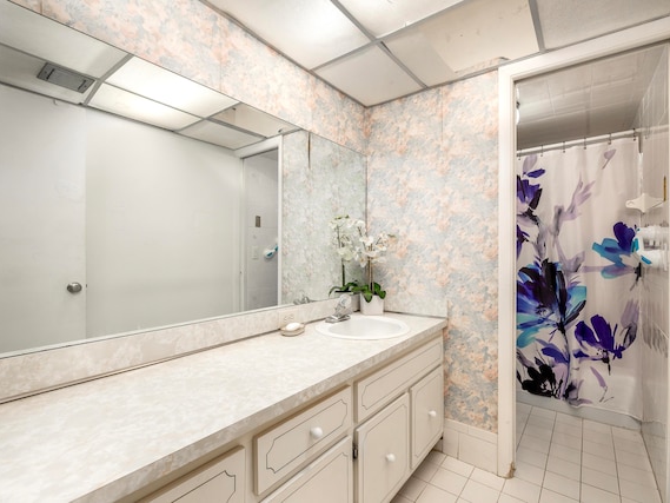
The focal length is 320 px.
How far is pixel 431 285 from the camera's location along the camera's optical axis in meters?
1.92

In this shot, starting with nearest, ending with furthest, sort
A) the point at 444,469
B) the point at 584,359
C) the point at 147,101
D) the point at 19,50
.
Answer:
the point at 19,50 → the point at 147,101 → the point at 444,469 → the point at 584,359

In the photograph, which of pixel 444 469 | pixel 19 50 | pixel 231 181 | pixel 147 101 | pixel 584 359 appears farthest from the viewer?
pixel 584 359

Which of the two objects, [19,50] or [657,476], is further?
[657,476]

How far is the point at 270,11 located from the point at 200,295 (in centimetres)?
123

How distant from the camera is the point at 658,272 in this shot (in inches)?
58.6

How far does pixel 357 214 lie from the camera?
2.15 meters

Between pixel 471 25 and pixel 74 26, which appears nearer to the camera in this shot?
pixel 74 26

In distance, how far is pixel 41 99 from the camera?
979mm

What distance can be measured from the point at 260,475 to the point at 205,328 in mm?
643

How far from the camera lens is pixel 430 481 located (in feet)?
5.39

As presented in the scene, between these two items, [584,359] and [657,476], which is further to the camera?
[584,359]

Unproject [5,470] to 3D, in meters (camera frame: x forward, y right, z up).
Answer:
(0.61, -0.60, -0.40)

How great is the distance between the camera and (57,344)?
0.99 metres

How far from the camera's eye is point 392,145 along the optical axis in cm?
212

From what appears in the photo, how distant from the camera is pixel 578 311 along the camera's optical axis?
224 centimetres

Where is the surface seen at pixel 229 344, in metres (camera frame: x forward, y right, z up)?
(1.38, -0.45, -0.40)

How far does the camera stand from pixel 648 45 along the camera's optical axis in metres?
1.33

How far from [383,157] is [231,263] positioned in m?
1.28

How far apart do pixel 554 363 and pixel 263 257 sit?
2.30 m

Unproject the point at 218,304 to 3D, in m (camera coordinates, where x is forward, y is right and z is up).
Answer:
(1.38, -0.50, -0.23)

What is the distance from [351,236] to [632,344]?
2.07 meters

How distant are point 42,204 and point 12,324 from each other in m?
0.35
